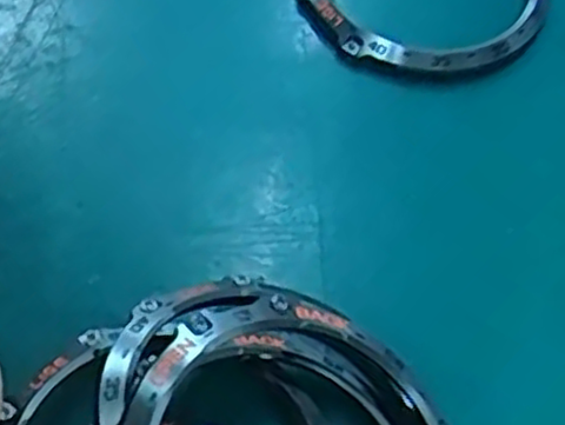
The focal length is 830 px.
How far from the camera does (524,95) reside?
110 mm

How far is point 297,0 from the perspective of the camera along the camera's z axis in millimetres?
161

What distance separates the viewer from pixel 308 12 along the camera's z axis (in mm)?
158

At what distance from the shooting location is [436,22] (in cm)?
18.1

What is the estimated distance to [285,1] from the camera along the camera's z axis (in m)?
0.164

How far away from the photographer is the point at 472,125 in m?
0.137
